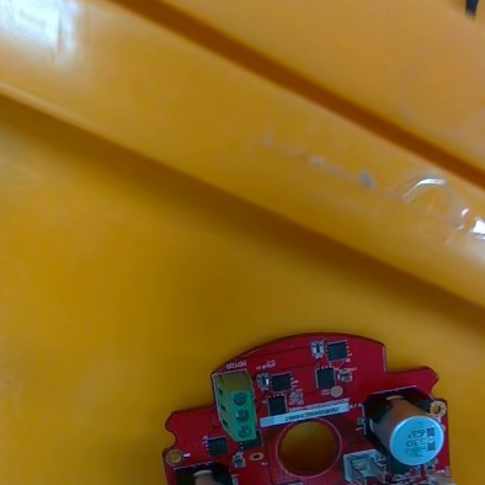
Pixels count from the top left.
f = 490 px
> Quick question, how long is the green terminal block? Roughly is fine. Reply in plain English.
Judging from the image, the green terminal block is about 2cm long.
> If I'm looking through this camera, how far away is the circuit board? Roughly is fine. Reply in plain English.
The camera is separated from the circuit board by 15cm.
